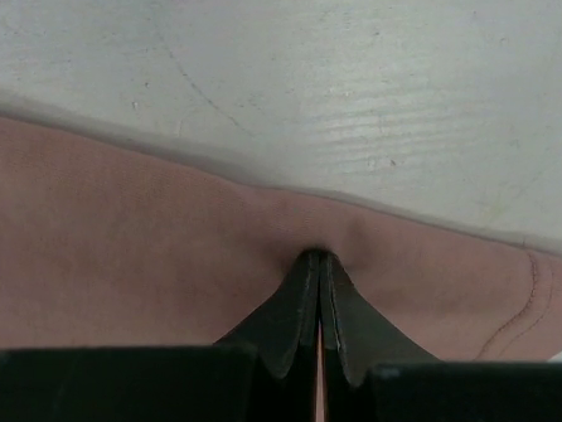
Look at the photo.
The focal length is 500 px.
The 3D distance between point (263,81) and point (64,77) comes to 48mm.
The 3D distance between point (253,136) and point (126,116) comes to 32mm.
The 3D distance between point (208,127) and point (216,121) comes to 3mm.
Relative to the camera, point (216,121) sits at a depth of 131mm.
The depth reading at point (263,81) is 128mm.
